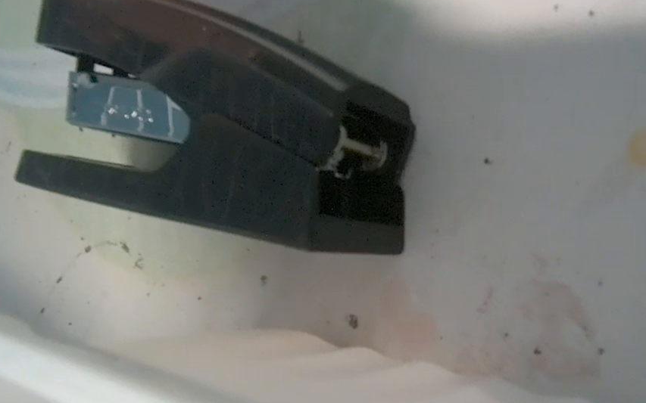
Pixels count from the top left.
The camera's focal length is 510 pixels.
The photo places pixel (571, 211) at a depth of 8.9 centimetres.
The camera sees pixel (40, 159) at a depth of 15.1 centimetres.
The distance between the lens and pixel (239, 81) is 11.3 centimetres.
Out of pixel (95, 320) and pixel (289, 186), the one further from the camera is pixel (95, 320).
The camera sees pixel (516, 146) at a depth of 9.8 centimetres.
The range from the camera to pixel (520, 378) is 9.4 centimetres.
